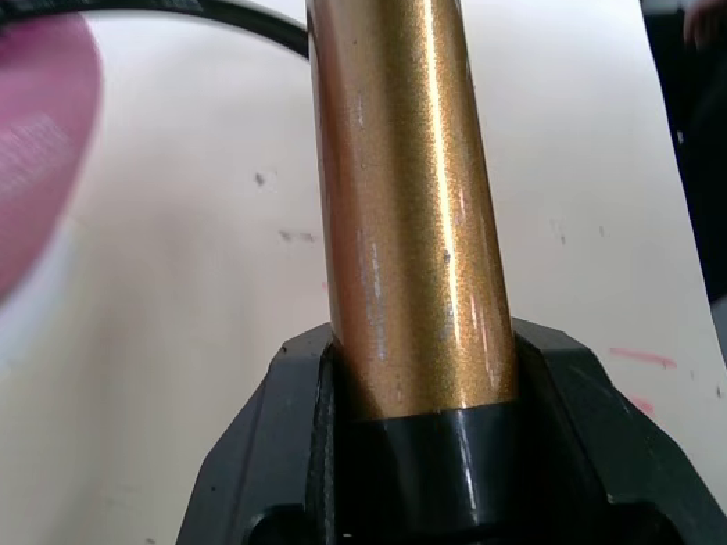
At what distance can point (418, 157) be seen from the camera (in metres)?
0.080

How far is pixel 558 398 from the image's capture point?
0.067 m

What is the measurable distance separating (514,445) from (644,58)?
31.4 cm

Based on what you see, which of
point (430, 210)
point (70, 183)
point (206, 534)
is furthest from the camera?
point (70, 183)

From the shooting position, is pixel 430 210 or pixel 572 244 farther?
pixel 572 244

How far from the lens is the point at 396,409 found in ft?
0.237

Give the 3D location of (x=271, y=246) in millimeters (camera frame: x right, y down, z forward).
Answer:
(-33, -10, 198)

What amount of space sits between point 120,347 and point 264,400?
0.115 metres

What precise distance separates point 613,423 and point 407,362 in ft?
0.085

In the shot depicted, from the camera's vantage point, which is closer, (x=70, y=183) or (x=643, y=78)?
(x=70, y=183)

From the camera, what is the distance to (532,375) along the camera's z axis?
2.88 inches

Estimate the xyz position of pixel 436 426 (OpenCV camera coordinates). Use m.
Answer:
(0.009, 0.020, 0.070)

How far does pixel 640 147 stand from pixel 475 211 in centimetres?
21.4

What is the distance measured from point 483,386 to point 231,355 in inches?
4.34

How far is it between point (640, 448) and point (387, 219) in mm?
42

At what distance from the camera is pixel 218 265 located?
0.190 meters

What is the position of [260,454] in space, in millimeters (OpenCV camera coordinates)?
(-12, 20, 62)

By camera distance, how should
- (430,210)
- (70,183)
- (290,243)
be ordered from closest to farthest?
(430,210), (70,183), (290,243)

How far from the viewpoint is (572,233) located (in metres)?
0.214

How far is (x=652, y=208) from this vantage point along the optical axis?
22.8 cm

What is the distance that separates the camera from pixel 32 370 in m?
0.159

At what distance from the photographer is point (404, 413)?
0.072 m

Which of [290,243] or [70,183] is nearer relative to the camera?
[70,183]
